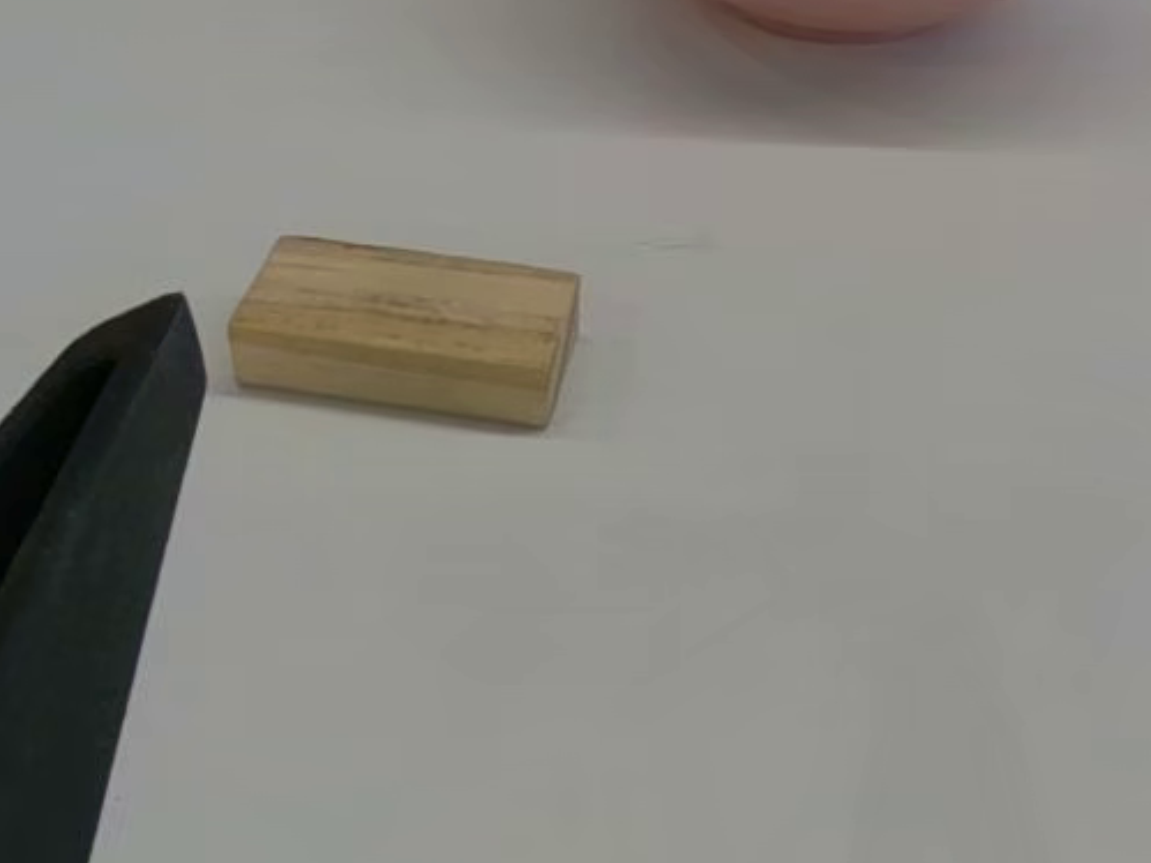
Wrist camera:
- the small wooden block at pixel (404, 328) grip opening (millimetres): 31
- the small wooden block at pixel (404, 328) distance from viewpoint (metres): 0.27
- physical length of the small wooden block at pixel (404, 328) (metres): 0.06
